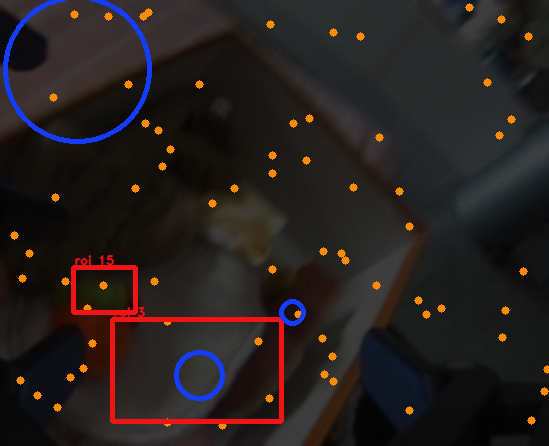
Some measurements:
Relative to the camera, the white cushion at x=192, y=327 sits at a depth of 0.28 meters.
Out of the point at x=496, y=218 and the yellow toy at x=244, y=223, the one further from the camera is the point at x=496, y=218.
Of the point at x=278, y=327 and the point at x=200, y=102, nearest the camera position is the point at x=278, y=327.
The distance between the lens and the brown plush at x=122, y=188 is 0.28 meters.
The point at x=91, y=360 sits 0.23 meters from the camera.
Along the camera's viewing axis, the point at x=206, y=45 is 0.34 meters out.
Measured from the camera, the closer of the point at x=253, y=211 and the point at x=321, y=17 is the point at x=253, y=211.
